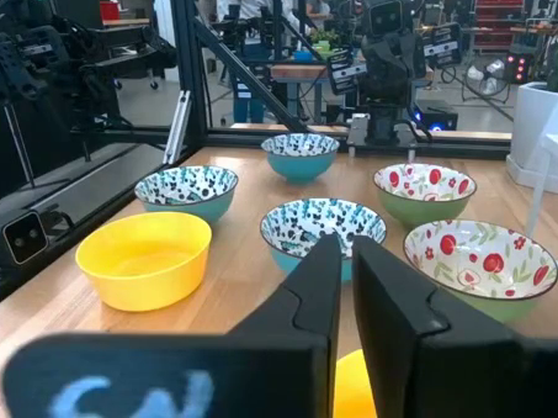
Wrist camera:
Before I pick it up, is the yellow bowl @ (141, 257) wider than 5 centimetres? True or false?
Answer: True.
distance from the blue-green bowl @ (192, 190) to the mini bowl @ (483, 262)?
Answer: 37.9 centimetres.
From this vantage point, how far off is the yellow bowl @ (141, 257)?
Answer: 43.8 centimetres.
